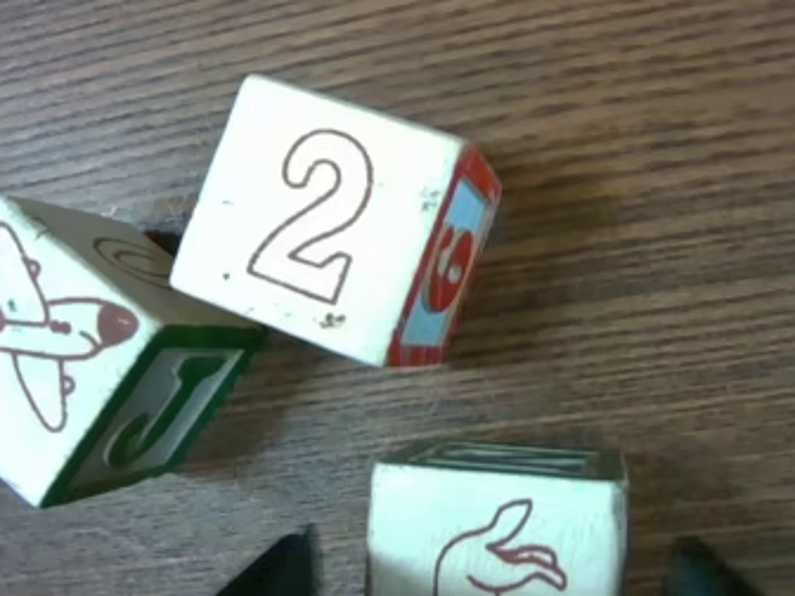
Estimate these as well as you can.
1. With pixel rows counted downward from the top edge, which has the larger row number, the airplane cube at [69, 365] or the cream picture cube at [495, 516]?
the cream picture cube
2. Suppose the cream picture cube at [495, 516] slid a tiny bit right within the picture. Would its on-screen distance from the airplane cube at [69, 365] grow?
yes
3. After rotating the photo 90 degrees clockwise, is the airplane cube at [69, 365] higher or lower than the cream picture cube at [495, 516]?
higher
